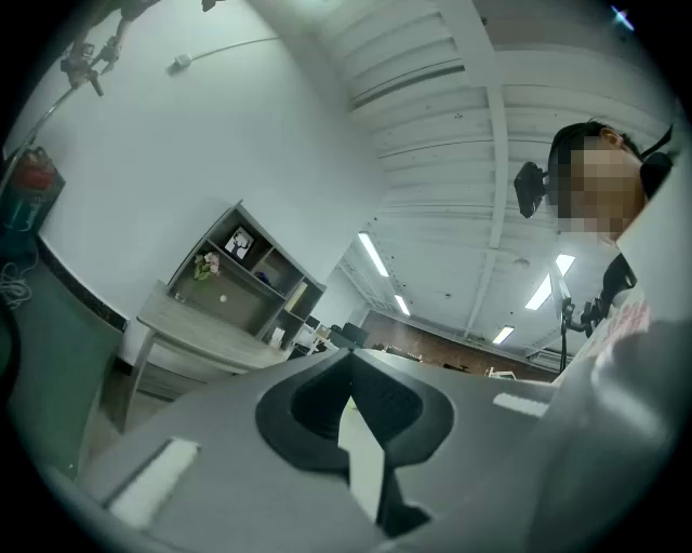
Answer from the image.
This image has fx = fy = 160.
Give an estimate of the distance between the surface at column 315, row 328 and the surface at column 468, row 310.
=> 3.57 m
how far away is the surface at column 422, row 231 from the camera in this shot
=> 2.31 m
The surface at column 492, row 252 vs the surface at column 269, row 294: is the first one farther from the camera?
=> yes
How big is the depth gap between the surface at column 357, row 281 and the surface at column 420, row 215?
=> 3.21 m
Depth estimate for the surface at column 468, row 310, please.
=> 3.16 m
Please compute the straight-line distance between the surface at column 269, row 294 and the surface at column 357, row 281.
=> 4.33 m
